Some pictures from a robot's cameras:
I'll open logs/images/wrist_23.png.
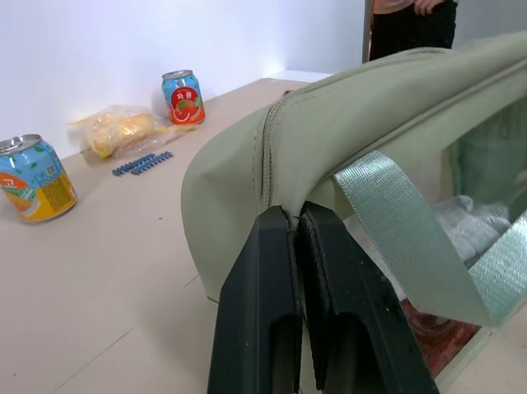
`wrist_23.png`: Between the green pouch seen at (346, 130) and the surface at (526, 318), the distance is 20.1 centimetres.
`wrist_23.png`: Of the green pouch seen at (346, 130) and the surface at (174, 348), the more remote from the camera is the surface at (174, 348).
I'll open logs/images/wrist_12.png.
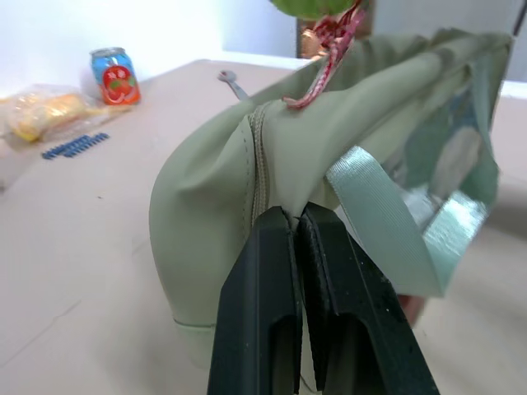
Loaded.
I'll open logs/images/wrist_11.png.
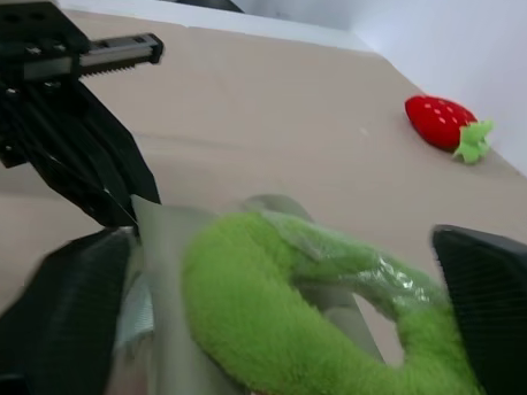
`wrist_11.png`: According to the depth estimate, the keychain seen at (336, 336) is 8.4 centimetres from the camera.
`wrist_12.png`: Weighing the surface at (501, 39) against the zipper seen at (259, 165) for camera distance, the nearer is the zipper seen at (259, 165).
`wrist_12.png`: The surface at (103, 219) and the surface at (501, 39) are 33.6 centimetres apart.
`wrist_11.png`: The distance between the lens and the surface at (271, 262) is 10.0 centimetres.
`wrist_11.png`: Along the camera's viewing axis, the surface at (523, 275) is 7.5 centimetres out.
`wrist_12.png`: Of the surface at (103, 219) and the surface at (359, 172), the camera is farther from the surface at (103, 219).
